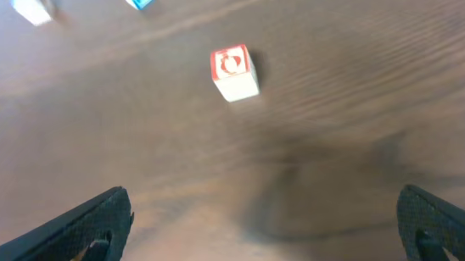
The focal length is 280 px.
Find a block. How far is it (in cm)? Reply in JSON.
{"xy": [232, 67], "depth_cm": 21.7}
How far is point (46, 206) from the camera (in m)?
0.231
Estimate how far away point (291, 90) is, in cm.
22.8
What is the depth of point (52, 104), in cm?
29.2
